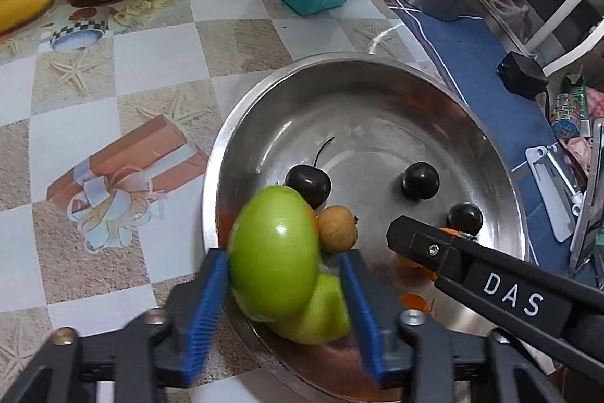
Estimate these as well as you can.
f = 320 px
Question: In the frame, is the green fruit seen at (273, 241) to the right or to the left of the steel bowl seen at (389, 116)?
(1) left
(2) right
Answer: (1) left

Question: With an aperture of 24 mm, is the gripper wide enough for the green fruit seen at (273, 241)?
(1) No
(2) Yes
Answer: (1) No

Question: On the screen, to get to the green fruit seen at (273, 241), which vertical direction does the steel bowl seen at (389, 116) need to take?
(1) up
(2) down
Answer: (2) down

